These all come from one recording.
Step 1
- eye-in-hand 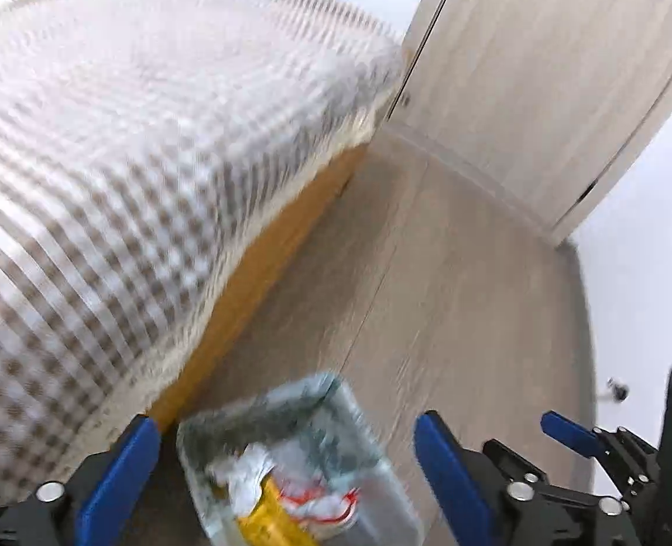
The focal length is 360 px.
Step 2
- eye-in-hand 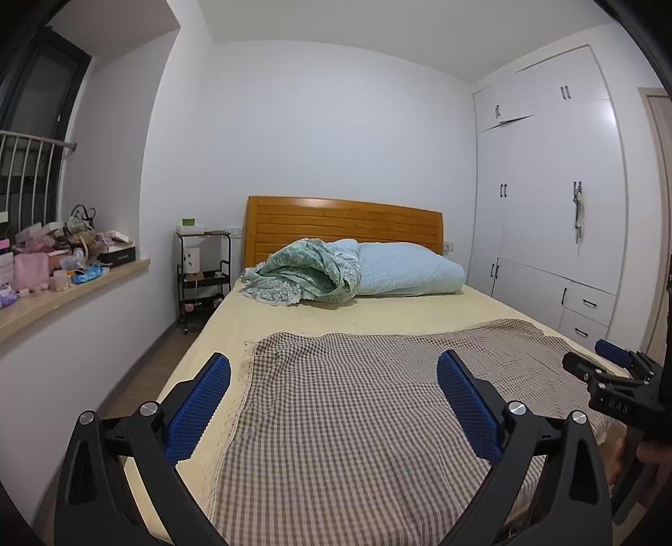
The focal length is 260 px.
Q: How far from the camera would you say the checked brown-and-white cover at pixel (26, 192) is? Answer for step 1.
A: 10.8 cm
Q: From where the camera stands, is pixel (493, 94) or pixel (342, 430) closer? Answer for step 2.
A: Pixel (342, 430)
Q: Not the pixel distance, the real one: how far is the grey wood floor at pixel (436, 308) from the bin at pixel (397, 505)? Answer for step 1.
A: 54.7 cm
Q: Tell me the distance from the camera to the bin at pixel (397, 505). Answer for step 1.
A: 34.8 cm
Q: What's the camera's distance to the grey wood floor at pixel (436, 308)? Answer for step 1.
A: 83.8 cm
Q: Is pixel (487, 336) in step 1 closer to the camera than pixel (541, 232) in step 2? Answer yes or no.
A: Yes
